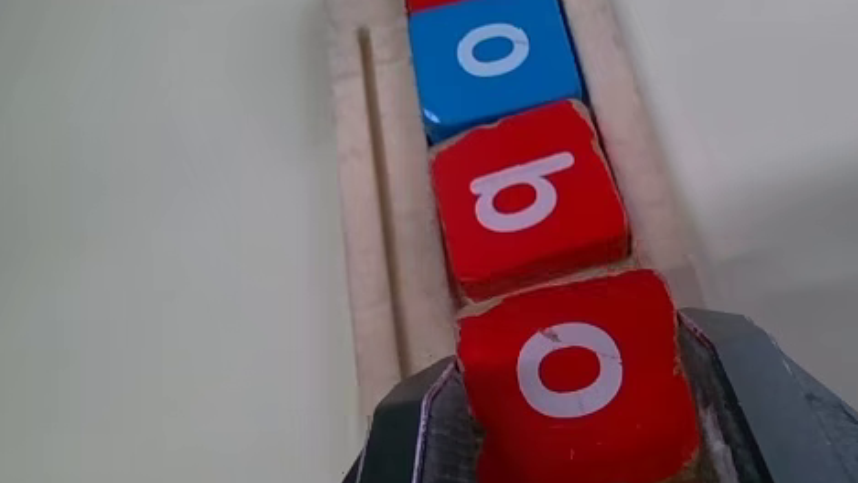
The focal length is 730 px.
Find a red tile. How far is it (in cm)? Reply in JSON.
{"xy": [579, 390], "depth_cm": 9.4}
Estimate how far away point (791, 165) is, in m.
0.13
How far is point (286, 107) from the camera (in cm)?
14.4
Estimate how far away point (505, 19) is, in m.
0.14
